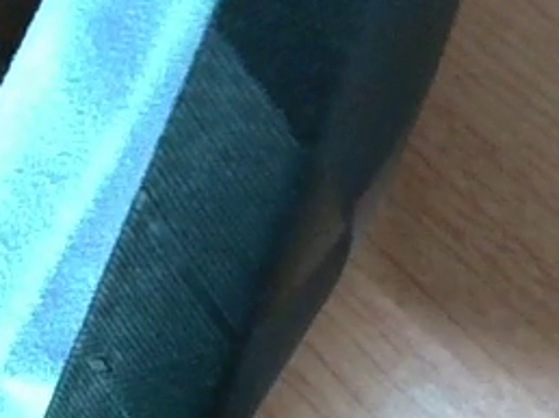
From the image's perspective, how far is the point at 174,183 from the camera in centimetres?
7.0

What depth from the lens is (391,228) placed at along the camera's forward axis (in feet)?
0.38

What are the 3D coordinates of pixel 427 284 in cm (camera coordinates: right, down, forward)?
(2.0, 1.0, 11.4)

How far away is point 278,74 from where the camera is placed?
0.07 meters

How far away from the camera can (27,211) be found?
3.54 inches

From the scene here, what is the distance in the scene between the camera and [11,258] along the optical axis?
0.301 ft

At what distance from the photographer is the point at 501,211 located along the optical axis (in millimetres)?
108

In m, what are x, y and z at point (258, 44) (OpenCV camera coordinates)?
(-0.002, -0.013, 0.065)

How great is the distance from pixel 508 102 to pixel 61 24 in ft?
0.18

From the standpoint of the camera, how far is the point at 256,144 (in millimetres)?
68

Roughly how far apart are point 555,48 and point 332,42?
0.05m

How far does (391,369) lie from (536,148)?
37mm

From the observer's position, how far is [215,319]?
0.07 metres

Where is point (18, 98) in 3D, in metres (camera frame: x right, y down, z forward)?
(-0.027, -0.011, 0.087)

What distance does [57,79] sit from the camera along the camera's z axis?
86 mm

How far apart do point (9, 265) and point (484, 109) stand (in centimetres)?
6.0
